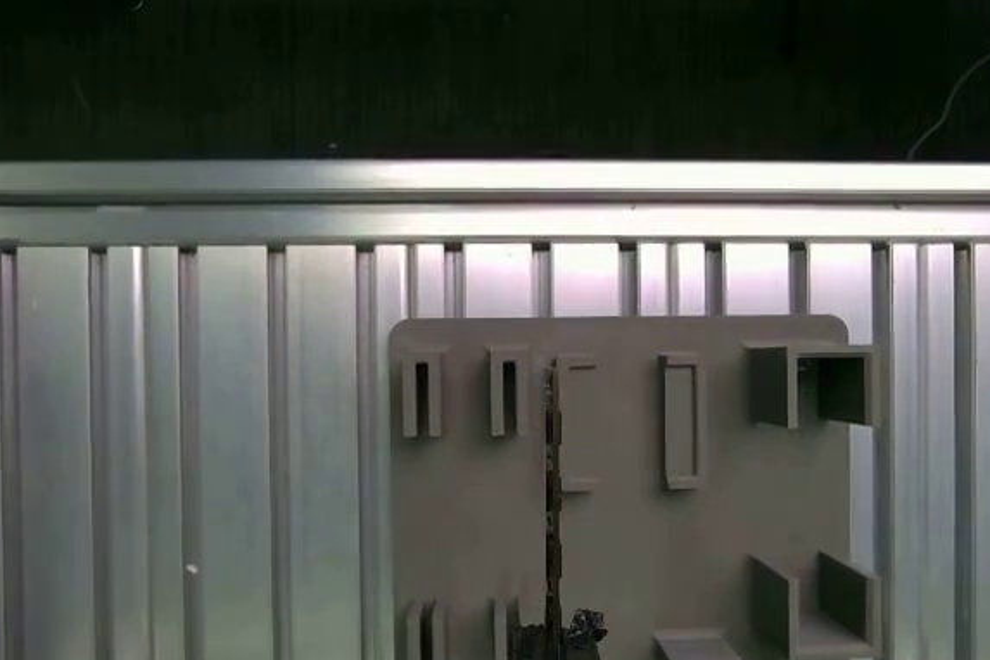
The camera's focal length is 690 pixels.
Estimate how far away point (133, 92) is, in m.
1.111
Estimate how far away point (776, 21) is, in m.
1.168
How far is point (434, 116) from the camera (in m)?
1.134
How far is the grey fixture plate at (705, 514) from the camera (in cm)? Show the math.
True size ≈ 20.5 cm
Opposite edges: (394, 526), (849, 526)
Size in pixels = 849 − 394 = 455 px
Distance = focal length × true size ÷ size in pixels = 690 × 20.5 ÷ 455 = 31.1 cm
